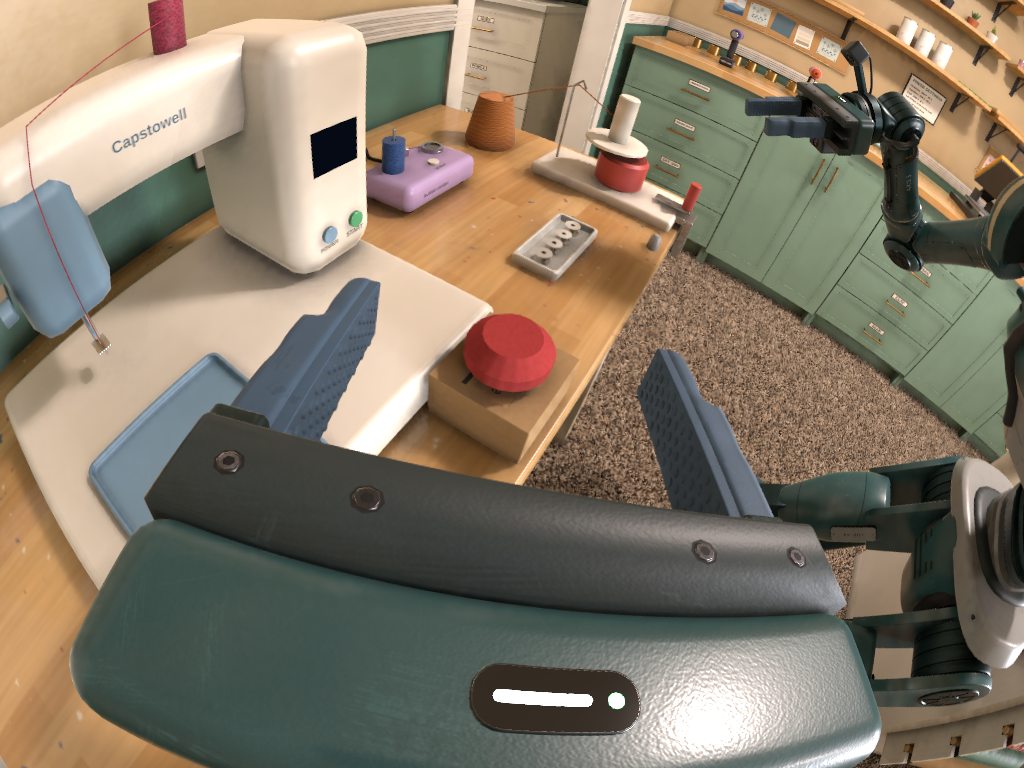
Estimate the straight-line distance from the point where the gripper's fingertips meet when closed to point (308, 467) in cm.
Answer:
10.1

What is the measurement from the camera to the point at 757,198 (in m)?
1.655

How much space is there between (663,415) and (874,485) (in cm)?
67.0

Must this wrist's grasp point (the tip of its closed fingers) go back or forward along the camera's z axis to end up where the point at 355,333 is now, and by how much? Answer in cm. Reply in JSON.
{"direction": "back", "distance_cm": 3.1}

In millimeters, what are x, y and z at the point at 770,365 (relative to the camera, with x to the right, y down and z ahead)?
(1039, -74, 1672)

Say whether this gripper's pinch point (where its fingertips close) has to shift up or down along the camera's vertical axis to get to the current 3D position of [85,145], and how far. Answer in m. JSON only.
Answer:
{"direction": "up", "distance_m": 0.132}

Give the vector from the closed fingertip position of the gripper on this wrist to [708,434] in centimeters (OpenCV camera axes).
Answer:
(5.0, 2.8, -3.7)

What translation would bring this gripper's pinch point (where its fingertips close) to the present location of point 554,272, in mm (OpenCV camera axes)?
(46, -111, 360)

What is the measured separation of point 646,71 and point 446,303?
1753 millimetres

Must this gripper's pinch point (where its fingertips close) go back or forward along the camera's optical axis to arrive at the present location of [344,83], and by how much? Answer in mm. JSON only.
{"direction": "forward", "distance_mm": 137}

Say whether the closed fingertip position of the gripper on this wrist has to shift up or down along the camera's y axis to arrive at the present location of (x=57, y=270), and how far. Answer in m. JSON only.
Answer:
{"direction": "up", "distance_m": 0.059}

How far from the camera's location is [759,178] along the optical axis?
5.231ft

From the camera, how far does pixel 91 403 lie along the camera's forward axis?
0.917ft

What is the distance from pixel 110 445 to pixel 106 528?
6.4cm

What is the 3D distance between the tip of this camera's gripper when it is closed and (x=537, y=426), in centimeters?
20.5

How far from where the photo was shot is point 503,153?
723mm

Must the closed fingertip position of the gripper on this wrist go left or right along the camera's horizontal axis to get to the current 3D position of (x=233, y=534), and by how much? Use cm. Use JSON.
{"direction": "left", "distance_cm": 3.6}

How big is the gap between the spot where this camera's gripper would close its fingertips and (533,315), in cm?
33.6

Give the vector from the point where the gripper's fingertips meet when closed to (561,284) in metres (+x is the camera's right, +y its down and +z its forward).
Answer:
(0.055, -0.099, 0.370)

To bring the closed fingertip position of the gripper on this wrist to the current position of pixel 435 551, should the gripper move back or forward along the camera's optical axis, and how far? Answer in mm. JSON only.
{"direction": "back", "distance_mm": 97}
